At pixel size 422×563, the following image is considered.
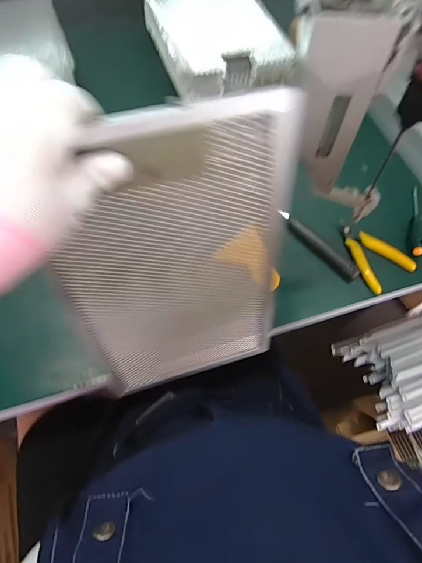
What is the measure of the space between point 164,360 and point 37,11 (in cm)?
65.7

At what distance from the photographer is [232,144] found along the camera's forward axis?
254 mm

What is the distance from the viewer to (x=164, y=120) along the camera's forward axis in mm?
222

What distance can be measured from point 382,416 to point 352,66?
544 millimetres

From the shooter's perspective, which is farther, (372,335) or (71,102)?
(372,335)

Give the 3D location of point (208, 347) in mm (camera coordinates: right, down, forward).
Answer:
(-3, 87, 463)

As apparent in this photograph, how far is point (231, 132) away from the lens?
248 millimetres

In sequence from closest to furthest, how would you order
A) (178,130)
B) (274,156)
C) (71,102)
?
(71,102), (178,130), (274,156)

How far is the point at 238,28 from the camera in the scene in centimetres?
62.4

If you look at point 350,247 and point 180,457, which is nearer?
point 180,457

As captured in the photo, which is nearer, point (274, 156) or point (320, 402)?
point (274, 156)

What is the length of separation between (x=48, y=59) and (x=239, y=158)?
488 millimetres

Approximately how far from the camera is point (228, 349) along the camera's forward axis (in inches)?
18.48

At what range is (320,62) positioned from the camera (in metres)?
0.247

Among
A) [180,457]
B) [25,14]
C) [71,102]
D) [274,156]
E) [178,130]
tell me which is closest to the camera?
[71,102]

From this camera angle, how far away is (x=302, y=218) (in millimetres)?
568

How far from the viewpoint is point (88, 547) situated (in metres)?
0.205

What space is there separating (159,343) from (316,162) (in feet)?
0.902

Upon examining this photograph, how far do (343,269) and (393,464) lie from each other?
0.308 m

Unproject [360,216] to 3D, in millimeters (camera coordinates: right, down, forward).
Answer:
(176, -77, 410)

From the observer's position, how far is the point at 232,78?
65.2 cm

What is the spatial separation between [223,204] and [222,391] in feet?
0.944

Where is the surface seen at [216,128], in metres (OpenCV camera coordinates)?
(0.004, -0.107, 0.242)
